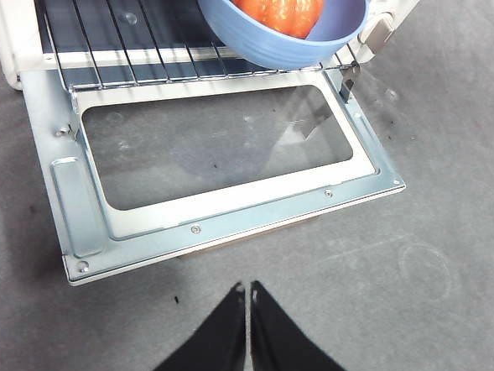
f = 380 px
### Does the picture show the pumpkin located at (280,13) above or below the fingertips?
Above.

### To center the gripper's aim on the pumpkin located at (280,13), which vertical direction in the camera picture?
Up.

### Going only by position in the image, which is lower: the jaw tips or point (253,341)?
Point (253,341).

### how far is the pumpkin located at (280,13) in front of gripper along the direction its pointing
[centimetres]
19.4 centimeters.

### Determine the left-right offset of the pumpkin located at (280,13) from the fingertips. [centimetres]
Right by 2.1 centimeters.

